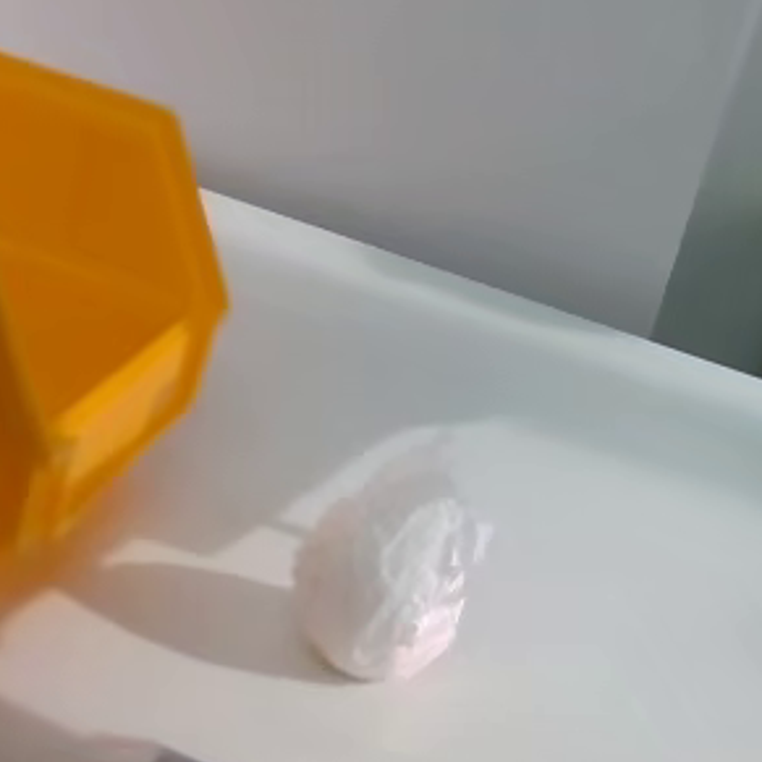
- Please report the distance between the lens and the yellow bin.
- around 537 mm
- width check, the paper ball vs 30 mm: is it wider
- yes
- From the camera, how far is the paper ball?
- around 476 mm
